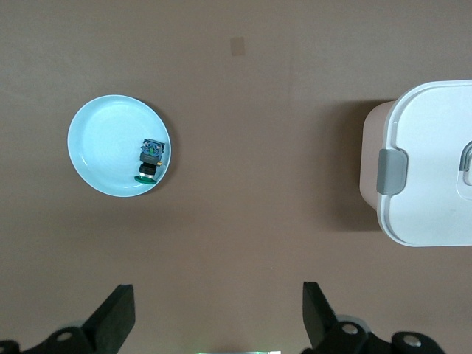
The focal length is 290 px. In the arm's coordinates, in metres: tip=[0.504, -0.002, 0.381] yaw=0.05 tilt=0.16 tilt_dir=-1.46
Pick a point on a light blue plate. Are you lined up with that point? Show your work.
Light blue plate: pixel (108, 129)
Going straight down, the gripper lands at: (230, 163)
Gap right in the image ≈ -0.221 m
Gap up in the image ≈ 0.068 m
Image right, in the arm's axes = (cos(yaw), sin(yaw)) = (cos(0.05), sin(0.05)) = (0.999, 0.050)
Image up, in the arm's axes = (-sin(yaw), cos(yaw)) = (-0.050, 0.999)
Move = gap right * image right + gap up * image up = -0.221 * (0.999, 0.050) + 0.068 * (-0.050, 0.999) = (-0.224, 0.057) m
Goal = tip + move = (0.504, -0.002) + (-0.224, 0.057) = (0.280, 0.055) m
Distance to move = sqrt((-0.224)^2 + 0.057^2) = 0.231 m
Lined up (within 0.02 m)? 0.231 >= 0.02, so no
